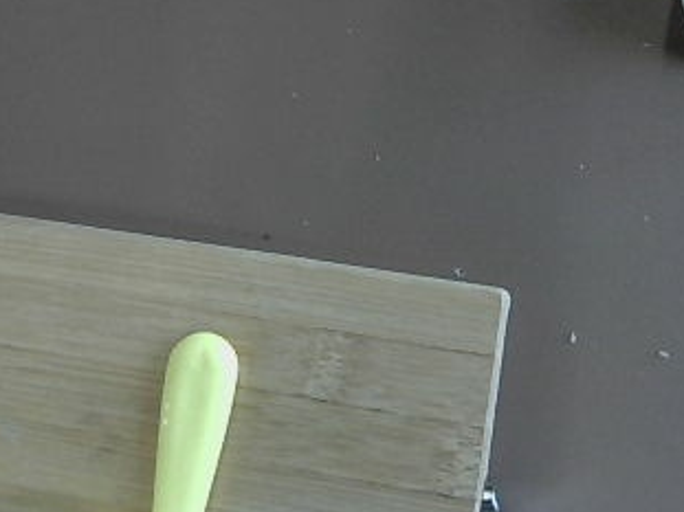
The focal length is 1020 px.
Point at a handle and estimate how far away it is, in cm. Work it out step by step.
Position in the image: (199, 387)
Edge pixels: (153, 477), (210, 488)
Size in pixels = √((210 - 153)² + (488 - 477)²) = 58 px
Actual size ≈ 1.8 cm
Distance = focal length · actual size / size in pixels = 1020 · 1.8 / 58 = 31.7 cm
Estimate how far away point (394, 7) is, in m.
0.344
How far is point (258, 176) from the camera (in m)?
0.345
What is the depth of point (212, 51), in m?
0.350
